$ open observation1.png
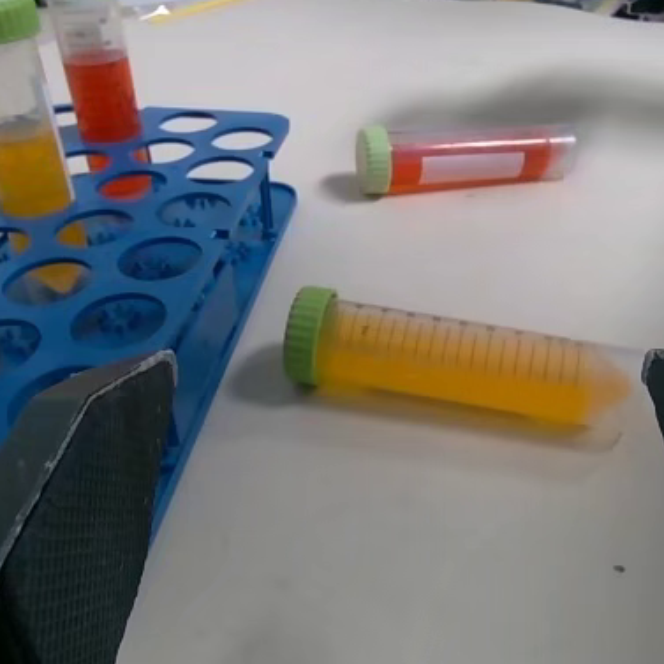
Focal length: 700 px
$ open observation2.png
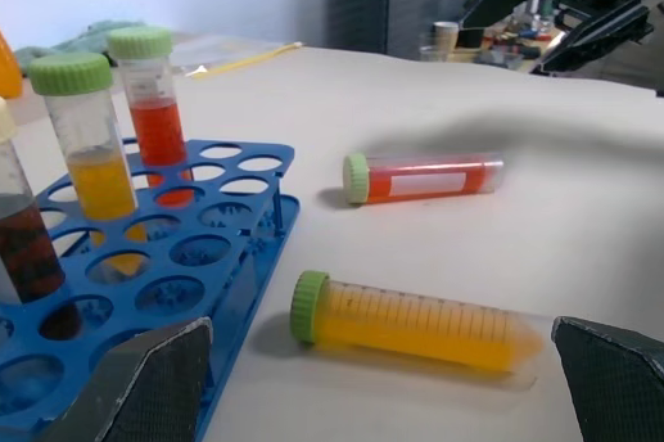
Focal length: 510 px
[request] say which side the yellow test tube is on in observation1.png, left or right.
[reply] Right
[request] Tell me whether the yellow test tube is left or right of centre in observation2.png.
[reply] Right
